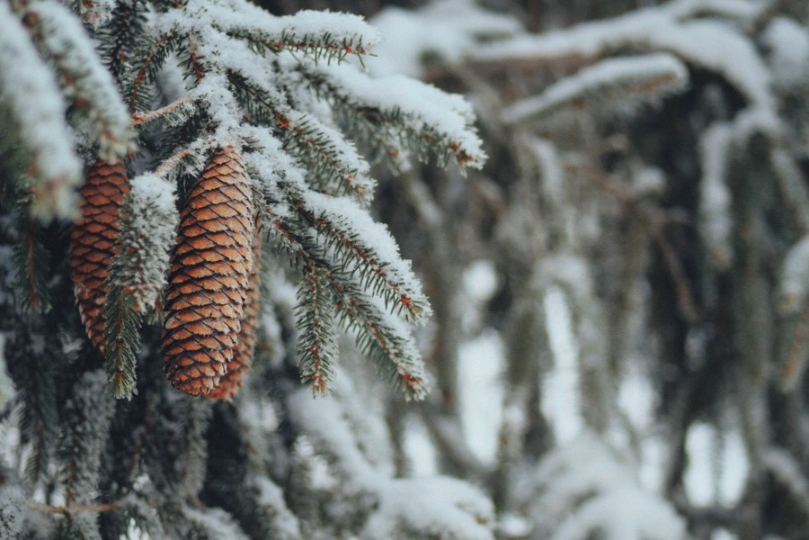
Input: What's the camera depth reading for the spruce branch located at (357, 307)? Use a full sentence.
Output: As far as I can tell, the spruce branch located at (357, 307) is 526 mm from the camera.
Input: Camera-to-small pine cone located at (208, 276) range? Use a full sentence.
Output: The camera sees the small pine cone located at (208, 276) at a depth of 481 mm.
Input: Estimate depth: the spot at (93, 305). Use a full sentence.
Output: As far as I can tell, the spot at (93, 305) is 528 mm from the camera.
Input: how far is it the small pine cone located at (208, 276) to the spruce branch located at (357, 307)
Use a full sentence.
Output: The segment joining the small pine cone located at (208, 276) and the spruce branch located at (357, 307) has a length of 84 mm.
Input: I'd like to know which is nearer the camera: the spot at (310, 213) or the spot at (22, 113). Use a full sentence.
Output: Measured from the camera, the closer of the spot at (310, 213) and the spot at (22, 113) is the spot at (22, 113).
